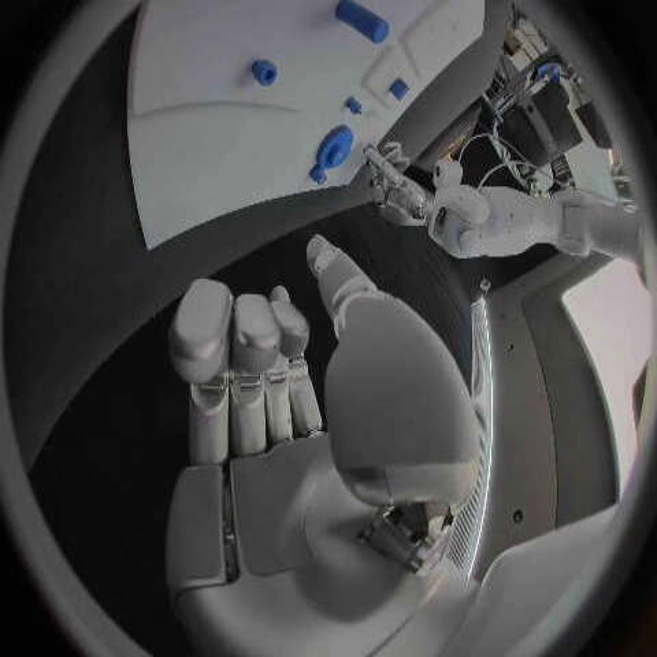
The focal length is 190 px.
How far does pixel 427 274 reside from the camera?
1.569 metres

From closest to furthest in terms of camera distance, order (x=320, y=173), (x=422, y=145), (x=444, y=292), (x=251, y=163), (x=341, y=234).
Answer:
(x=251, y=163) < (x=320, y=173) < (x=422, y=145) < (x=341, y=234) < (x=444, y=292)

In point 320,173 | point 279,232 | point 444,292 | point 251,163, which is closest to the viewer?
point 251,163

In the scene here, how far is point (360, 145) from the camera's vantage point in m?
0.259

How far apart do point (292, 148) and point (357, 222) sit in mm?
1104

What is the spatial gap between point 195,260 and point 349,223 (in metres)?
1.065

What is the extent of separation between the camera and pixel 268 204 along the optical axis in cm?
24.3

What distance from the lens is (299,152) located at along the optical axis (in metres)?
0.185

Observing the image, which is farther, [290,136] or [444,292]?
[444,292]

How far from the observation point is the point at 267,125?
124mm

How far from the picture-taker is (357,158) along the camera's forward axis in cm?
29.1

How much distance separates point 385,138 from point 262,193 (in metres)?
0.287

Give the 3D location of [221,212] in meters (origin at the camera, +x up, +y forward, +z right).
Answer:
(0.104, 0.174, -0.115)

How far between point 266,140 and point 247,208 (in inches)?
3.57

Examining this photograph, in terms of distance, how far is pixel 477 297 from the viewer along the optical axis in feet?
7.637

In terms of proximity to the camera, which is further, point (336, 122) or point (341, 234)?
point (341, 234)

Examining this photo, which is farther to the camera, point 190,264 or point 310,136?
point 190,264

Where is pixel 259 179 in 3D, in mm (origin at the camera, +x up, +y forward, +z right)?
(137, 179, -73)

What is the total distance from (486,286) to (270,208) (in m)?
3.260

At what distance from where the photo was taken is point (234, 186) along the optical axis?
0.160m

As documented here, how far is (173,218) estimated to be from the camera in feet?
0.413

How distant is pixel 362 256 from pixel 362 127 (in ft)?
2.887

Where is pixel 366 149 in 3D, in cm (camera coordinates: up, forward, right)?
(26.0, 27.1, 7.9)
